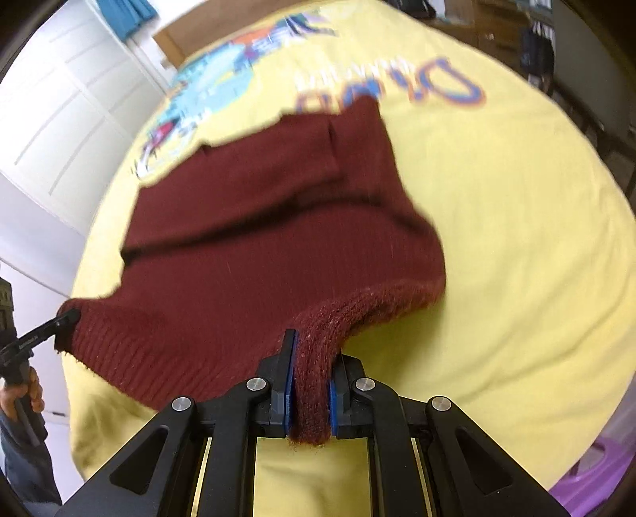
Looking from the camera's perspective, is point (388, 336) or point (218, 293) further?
point (218, 293)

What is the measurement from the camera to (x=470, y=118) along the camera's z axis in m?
0.257

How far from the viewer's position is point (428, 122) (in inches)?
10.85

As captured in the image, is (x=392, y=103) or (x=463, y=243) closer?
(x=463, y=243)

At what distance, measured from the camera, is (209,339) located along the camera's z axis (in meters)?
0.223

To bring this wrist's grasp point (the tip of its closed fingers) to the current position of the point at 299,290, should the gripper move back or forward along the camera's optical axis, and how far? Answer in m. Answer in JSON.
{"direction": "forward", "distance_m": 0.110}

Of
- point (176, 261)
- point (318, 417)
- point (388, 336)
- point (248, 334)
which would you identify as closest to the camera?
point (318, 417)

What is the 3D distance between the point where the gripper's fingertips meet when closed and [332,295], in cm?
9.8

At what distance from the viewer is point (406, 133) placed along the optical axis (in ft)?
0.919

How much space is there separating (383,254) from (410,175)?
112mm

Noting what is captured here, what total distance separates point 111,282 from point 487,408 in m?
0.655

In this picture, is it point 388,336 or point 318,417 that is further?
point 388,336

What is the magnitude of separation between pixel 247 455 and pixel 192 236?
311 mm

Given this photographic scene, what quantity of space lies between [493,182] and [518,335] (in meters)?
0.173

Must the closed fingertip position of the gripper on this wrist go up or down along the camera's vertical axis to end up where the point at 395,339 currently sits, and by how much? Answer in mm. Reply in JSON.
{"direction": "down", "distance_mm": 22}

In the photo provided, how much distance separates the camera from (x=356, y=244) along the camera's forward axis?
238 millimetres

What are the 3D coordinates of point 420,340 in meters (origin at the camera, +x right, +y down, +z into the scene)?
(0.092, 0.060, 0.192)

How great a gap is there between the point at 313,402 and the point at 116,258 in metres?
0.575

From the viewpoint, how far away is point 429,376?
0.180 meters

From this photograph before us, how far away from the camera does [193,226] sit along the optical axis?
0.989 feet

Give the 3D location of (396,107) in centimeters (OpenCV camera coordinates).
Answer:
(12.8, -25.6, 30.5)

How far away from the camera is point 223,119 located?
1.558 feet

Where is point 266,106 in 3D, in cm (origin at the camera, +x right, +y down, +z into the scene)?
(-10.0, -34.7, 42.6)

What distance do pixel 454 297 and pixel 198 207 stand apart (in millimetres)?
334

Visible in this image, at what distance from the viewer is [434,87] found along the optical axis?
30.7cm

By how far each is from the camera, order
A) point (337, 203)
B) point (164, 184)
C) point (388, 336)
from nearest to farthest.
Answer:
1. point (388, 336)
2. point (337, 203)
3. point (164, 184)

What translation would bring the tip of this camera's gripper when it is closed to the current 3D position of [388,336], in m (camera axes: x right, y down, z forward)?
(0.063, 0.020, 0.072)
